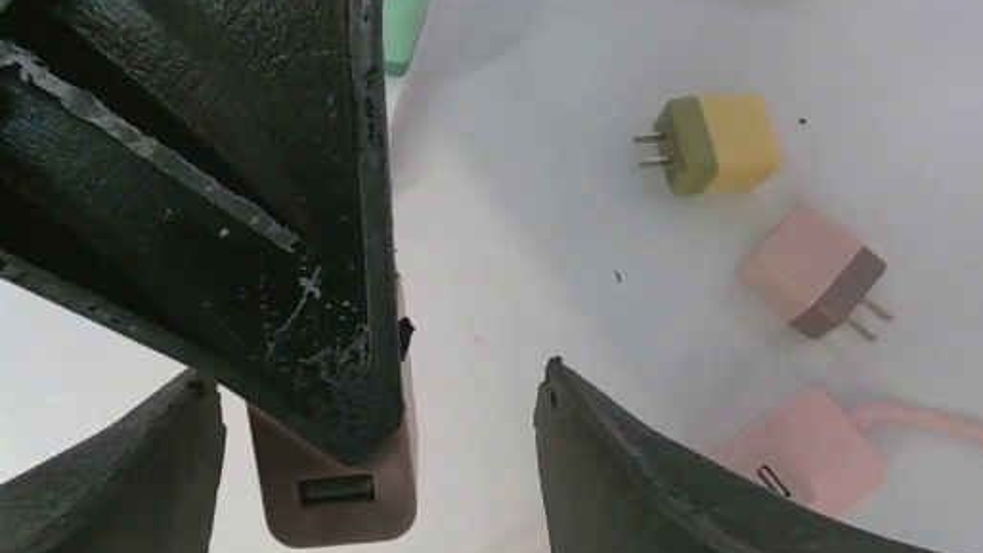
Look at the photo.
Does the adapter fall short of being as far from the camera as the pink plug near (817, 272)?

Yes

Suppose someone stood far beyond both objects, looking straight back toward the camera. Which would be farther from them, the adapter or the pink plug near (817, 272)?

The adapter

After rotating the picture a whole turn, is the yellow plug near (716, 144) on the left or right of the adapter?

Right

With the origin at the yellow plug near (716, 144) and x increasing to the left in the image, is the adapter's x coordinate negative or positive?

Positive

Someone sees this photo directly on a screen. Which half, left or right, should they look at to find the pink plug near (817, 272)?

Right

